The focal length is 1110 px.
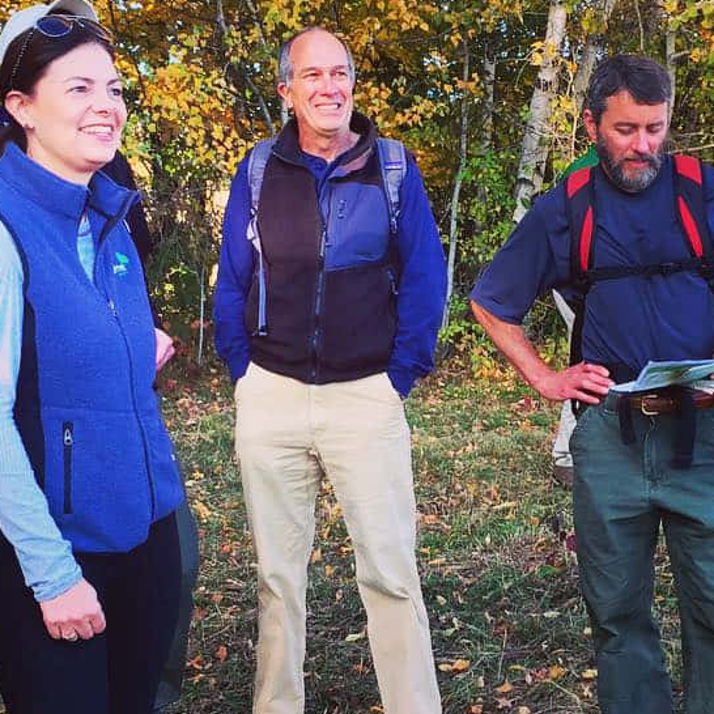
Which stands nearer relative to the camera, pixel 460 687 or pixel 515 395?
pixel 460 687

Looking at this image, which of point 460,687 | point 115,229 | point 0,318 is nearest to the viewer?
point 0,318

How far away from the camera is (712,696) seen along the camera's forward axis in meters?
3.28

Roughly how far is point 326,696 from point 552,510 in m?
2.47

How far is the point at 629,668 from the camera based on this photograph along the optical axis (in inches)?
133

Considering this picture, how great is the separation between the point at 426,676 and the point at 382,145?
5.69ft

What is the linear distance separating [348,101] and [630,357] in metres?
1.14

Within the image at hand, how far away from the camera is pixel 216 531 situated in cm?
645

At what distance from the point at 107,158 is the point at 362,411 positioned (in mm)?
1557

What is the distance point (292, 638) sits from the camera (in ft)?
12.2

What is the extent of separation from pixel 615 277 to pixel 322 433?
101 cm

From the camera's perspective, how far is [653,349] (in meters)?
3.17

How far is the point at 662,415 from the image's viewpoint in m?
3.17

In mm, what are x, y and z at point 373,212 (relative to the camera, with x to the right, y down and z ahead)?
(50, -450, 3484)

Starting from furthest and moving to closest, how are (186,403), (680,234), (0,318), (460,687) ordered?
(186,403) > (460,687) > (680,234) > (0,318)

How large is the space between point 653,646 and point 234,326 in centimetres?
165

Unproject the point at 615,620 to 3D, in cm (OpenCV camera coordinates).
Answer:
(78, 79, 336)

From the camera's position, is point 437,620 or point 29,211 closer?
point 29,211

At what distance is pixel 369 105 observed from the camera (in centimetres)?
1012

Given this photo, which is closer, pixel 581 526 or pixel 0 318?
pixel 0 318

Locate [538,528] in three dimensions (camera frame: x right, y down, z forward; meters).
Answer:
(1.00, 0.95, 6.15)

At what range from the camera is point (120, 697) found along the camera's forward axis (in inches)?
89.2

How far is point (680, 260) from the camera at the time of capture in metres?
3.18
